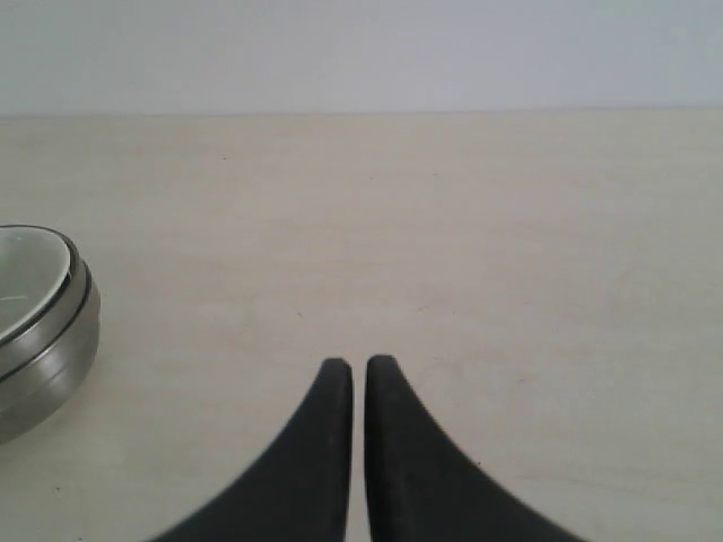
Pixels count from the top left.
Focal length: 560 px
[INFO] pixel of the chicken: Chicken not found.
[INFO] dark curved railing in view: No.
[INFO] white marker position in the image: White marker not found.
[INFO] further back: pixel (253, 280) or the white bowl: Pixel (253, 280).
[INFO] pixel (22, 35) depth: 67.4 cm.
